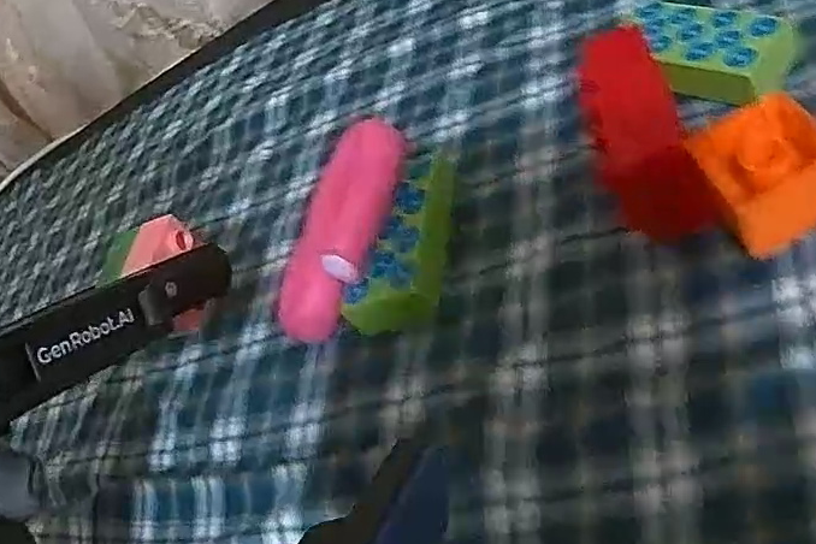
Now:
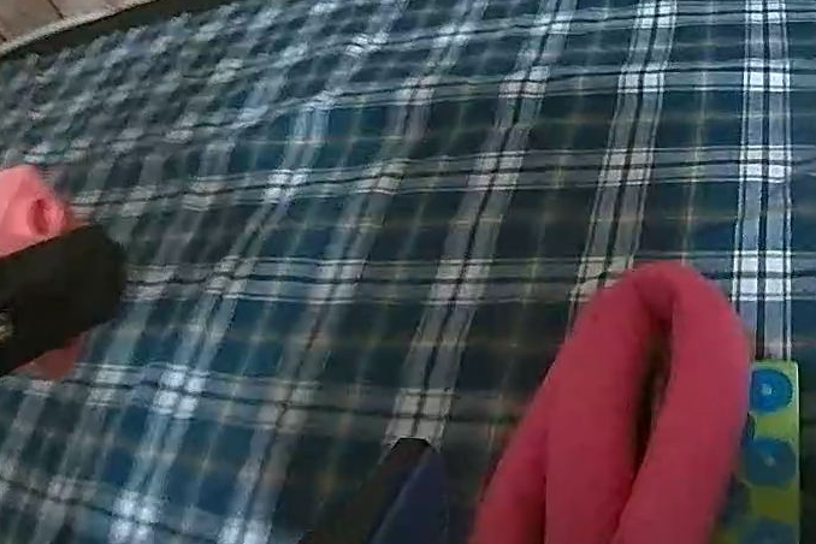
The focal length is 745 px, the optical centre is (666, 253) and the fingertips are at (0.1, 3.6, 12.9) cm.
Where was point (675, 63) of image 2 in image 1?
[423, 28]
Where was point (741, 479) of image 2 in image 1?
[397, 213]
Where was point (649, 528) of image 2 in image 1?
[336, 236]
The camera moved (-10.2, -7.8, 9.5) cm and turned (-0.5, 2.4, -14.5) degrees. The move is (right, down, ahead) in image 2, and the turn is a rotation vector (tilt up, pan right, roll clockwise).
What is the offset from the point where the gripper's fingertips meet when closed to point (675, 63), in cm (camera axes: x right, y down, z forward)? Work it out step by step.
Same point in image 1: (423, 28)
Lens distortion: too large to triangulate
Depth ~ 23.3 cm
Right of the camera ~ 0.3 cm
Down from the camera ~ -6.1 cm
Offset = (right, down, depth) - fingertips = (0.3, -6.1, 23.3) - (0.1, 3.6, 12.9) = (0.2, -9.7, 10.4) cm
Would the fingertips close on that exact spot? no
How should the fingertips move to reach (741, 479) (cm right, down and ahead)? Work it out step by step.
Same point in image 1: (397, 213)
Lens distortion: small
Corrected for the turn = (397, 213) rotated by (0.5, -2.4, 14.5) degrees = (381, 135)
Parallax in x = 381 - 741 = -360 px
Pixels from centre = 381 - 666 = -285 px
Depth = (focal length * move right - pixels from centre * move ahead) / parallax = (745 * (-10.2) - (-285) * 9.5) / (-360) = (-7599 - (-2707.5)) / (-360) = -4891.5 / (-360) = 13.6 cm
Right of the camera ~ 1.4 cm
Down from the camera ~ 4.3 cm
Offset = (right, down, depth) - fingertips = (1.4, 4.3, 13.6) - (0.1, 3.6, 12.9) = (1.3, 0.7, 0.7) cm
Would the fingertips close on that exact spot? yes
